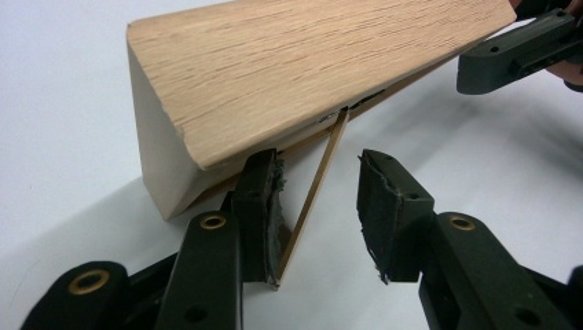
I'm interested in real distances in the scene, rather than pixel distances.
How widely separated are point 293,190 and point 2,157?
154mm

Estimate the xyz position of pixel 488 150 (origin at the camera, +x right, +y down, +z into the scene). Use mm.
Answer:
(154, -12, 231)

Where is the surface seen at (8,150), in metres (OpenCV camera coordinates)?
(-0.150, -0.008, 0.157)

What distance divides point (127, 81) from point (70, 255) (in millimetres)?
116

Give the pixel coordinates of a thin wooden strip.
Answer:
[312,197]

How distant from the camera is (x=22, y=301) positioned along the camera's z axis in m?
0.12

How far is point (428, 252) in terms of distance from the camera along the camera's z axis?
64 mm

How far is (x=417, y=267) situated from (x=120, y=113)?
18.5 cm

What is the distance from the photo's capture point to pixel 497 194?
0.679ft

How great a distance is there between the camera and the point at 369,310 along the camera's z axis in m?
0.15

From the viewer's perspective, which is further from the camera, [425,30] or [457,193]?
[457,193]

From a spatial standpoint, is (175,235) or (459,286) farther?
(175,235)

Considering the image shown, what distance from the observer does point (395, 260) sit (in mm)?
69

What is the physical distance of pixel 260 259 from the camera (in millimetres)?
74

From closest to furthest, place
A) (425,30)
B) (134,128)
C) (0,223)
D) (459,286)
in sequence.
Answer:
(459,286), (425,30), (0,223), (134,128)

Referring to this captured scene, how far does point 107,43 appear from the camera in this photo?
0.705 feet

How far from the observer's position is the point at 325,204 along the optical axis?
17.6 centimetres

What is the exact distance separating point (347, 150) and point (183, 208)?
0.11 meters
